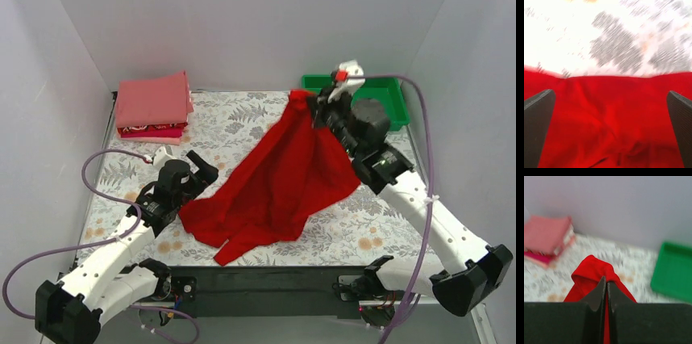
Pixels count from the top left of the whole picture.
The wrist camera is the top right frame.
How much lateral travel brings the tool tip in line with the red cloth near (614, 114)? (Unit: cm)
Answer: right 0.7
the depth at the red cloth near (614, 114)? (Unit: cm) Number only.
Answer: 29.4
